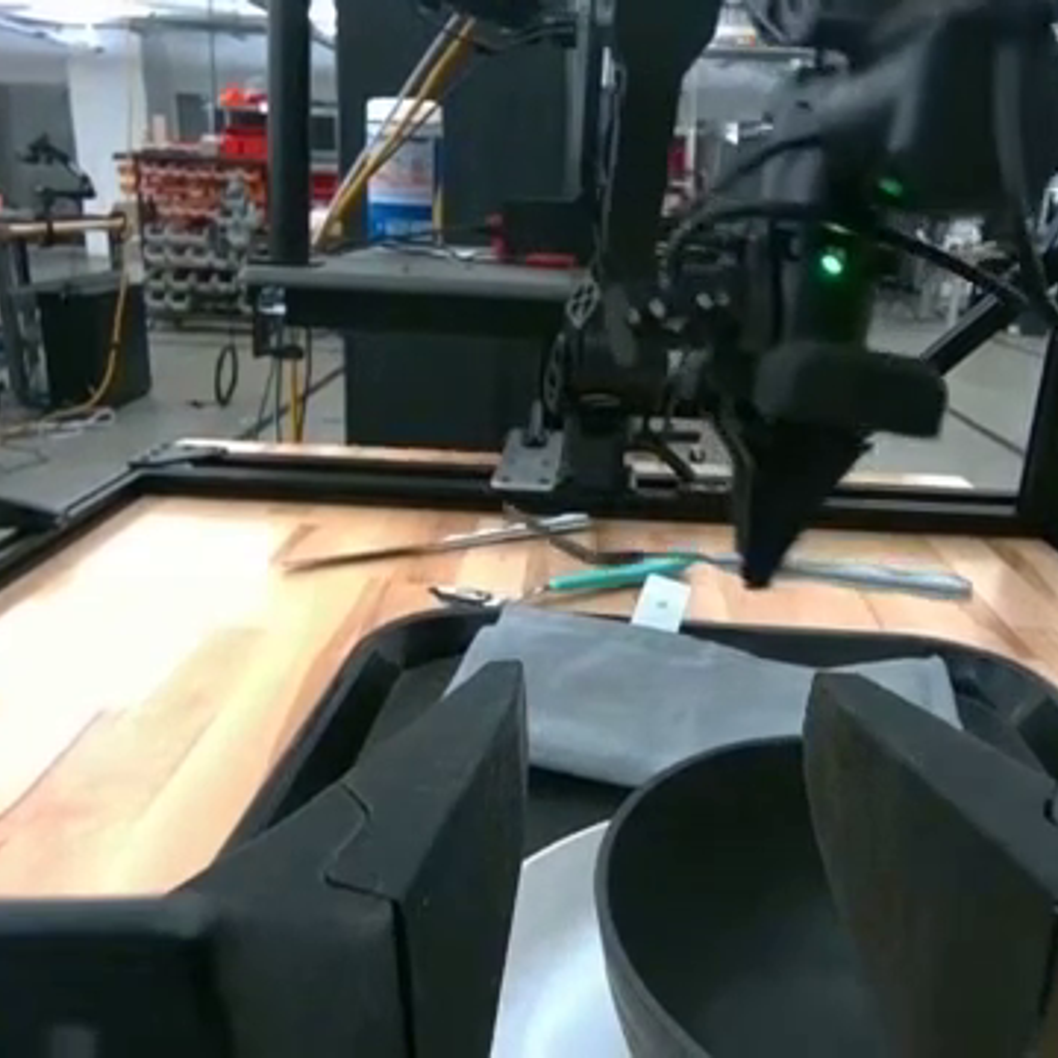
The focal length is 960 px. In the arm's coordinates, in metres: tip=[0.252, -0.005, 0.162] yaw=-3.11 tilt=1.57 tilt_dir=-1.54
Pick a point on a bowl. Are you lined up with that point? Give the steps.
Bowl: pixel (777, 912)
Where the gripper would land if lowered vertically: below the image
Offset right in the image ≈ 0.068 m
Offset up in the image ≈ 0.175 m
Image right, in the arm's axes = (cos(yaw), sin(yaw)) = (cos(-3.11), sin(-3.11)) = (-1.000, -0.032)
Image up, in the arm's axes = (-sin(yaw), cos(yaw)) = (0.032, -1.000)
Move = offset right × image right + offset up × image up = 0.068 × (-1.000, -0.032) + 0.175 × (0.032, -1.000) = (-0.062, -0.177) m
Target = tip + move = (0.252, -0.005) + (-0.062, -0.177) = (0.190, -0.182) m
Distance to move = √((-0.062)² + (-0.177)²) = 0.188 m
Lined up (within 0.02 m)? 0.188 ≥ 0.02, so no
